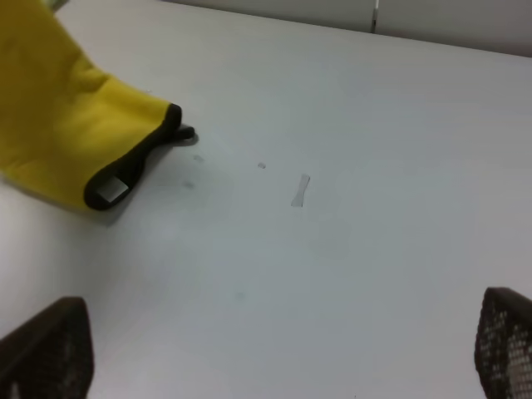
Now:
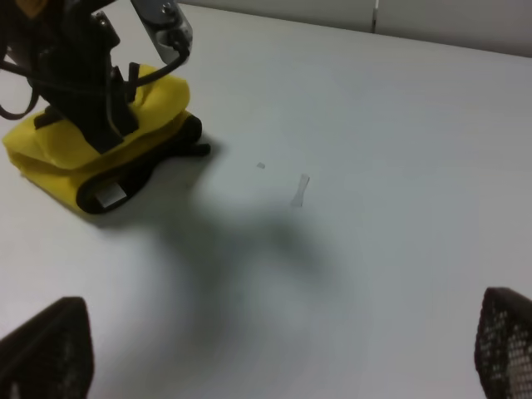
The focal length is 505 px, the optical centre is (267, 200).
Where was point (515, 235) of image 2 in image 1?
[516, 235]
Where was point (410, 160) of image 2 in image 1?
[410, 160]
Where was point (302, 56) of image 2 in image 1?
[303, 56]
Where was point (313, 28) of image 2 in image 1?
[314, 28]
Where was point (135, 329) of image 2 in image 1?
[134, 327]
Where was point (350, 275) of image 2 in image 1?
[350, 274]
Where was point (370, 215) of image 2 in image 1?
[370, 215]
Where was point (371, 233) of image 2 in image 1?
[371, 233]
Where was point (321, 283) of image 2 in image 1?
[321, 281]
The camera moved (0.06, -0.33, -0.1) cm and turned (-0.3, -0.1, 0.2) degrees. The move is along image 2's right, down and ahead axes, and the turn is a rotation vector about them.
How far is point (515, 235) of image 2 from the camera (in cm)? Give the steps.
In image 1: (516, 235)
Lens distortion: small
Without the rotation = (516, 235) rotated by (0.3, 0.1, -0.2) degrees = (517, 232)
Disparity in y = 232 − 235 = -3 px, too small to triangulate
Estimated depth ≈ 43.3 cm
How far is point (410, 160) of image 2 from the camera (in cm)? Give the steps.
In image 1: (410, 160)
Lens distortion: small
Without the rotation = (410, 160) rotated by (0.3, 0.1, -0.2) degrees = (411, 157)
Disparity in y = 157 − 160 = -3 px, too small to triangulate
Estimated depth ≈ 49.4 cm
